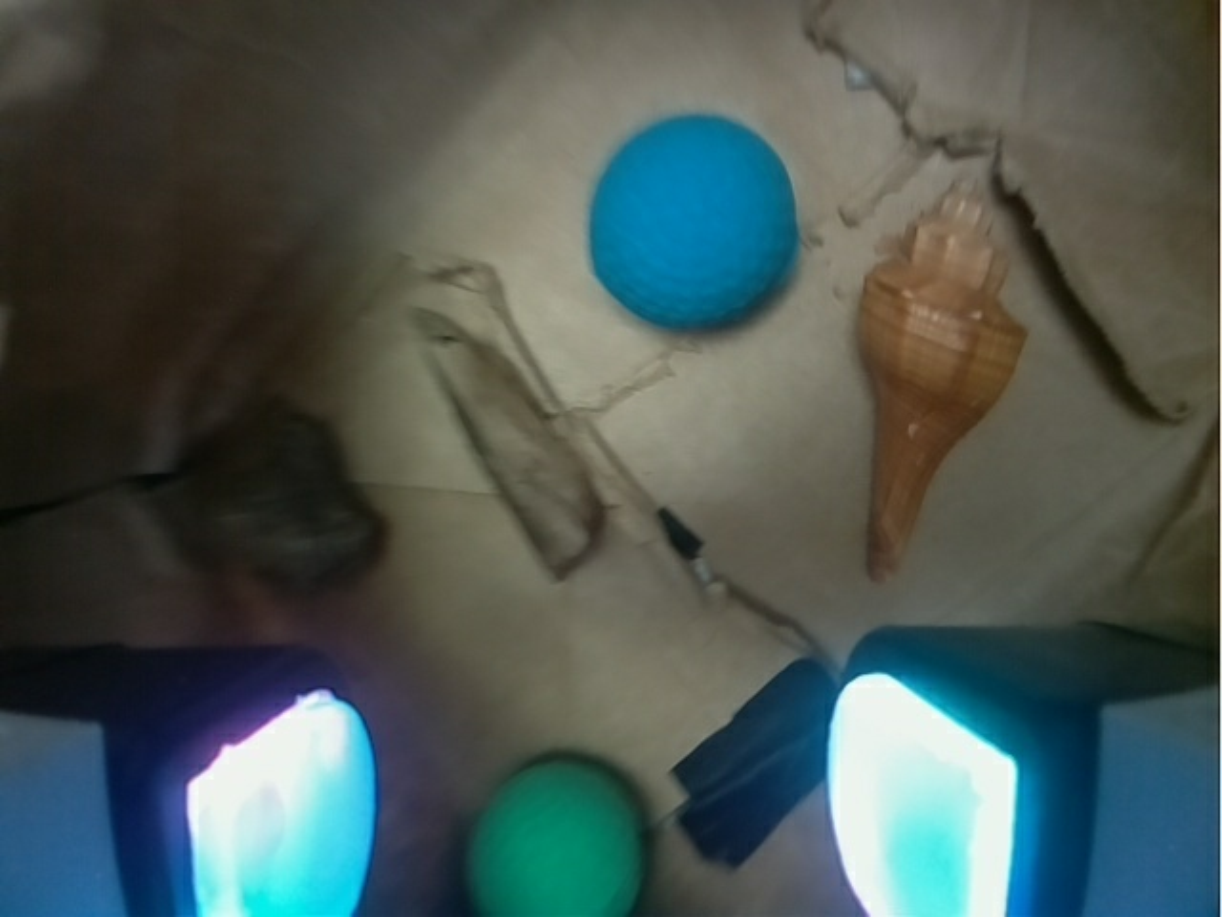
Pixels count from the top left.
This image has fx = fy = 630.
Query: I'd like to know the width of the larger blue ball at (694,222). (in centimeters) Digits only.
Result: 3.9
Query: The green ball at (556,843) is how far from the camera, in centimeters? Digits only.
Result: 13.1
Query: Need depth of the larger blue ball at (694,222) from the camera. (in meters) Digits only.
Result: 0.112
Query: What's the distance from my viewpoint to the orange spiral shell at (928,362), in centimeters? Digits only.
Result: 11.7
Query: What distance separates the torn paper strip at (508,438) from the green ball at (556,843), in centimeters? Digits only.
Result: 8.7
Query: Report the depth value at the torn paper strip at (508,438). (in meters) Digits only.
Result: 0.130
